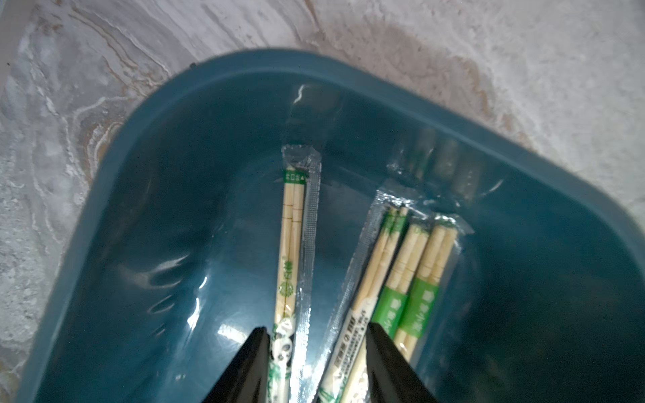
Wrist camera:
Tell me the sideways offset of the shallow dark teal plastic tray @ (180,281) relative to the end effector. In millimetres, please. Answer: Something like 73 millimetres to the left.
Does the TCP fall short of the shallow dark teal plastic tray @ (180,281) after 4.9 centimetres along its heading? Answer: No.
